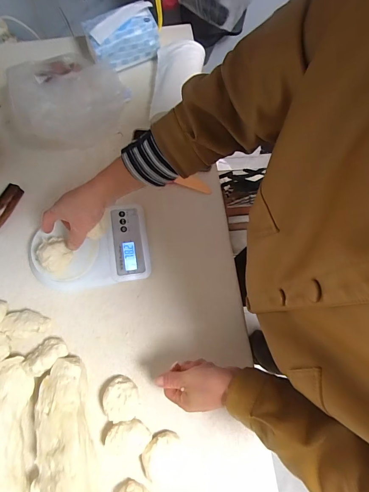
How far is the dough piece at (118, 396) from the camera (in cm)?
48.5
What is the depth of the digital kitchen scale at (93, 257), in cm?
54.7
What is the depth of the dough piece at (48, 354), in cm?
49.5
